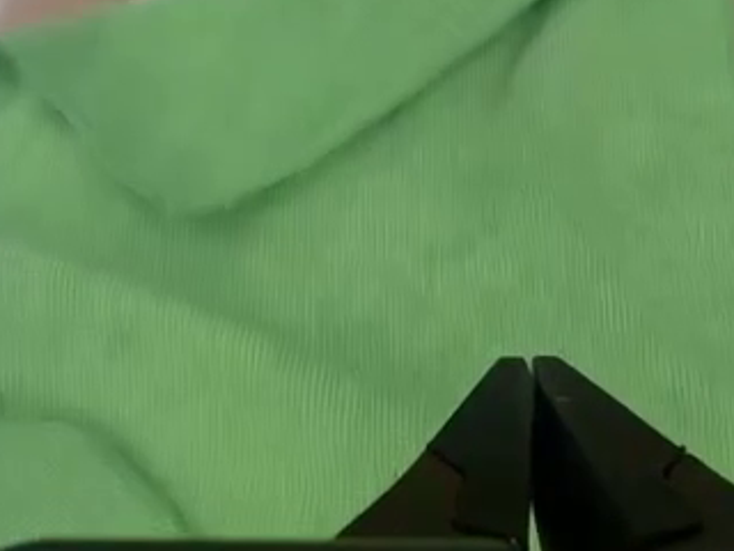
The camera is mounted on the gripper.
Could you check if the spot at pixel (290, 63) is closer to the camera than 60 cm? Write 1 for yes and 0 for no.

1

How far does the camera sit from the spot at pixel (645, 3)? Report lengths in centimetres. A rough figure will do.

Its depth is about 29 cm.

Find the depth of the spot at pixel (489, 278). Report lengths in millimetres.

Maybe 240 mm.

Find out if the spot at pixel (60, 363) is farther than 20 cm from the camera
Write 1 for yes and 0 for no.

1

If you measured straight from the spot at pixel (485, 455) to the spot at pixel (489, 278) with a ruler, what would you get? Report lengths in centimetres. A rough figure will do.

Around 17 cm, point to point.

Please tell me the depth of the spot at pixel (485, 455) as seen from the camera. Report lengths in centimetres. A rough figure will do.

I'd say 7 cm.

